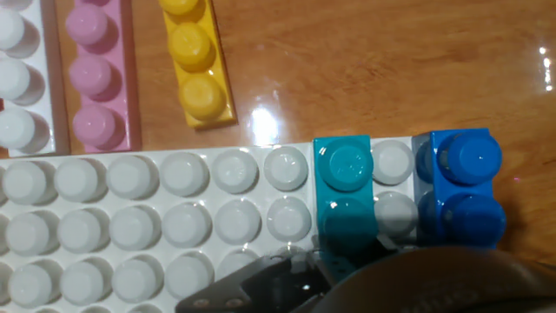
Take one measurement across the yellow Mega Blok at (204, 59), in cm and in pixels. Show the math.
Real size ≈ 3.1 cm
Edge pixels: (175, 66), (221, 56)
Size in pixels = √((221 - 175)² + (66 - 56)²) = 47 px
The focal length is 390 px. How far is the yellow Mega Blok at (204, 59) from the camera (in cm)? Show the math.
Depth = focal length · real size / size in pixels = 390 · 3.1 / 47 = 25.7 cm
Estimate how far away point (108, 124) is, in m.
0.246
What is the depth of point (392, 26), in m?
0.279
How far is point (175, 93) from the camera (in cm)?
28.1
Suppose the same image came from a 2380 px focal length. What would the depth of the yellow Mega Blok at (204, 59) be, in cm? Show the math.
Depth = focal length · real size / size in pixels = 2380 · 3.1 / 47 = 157.0 cm
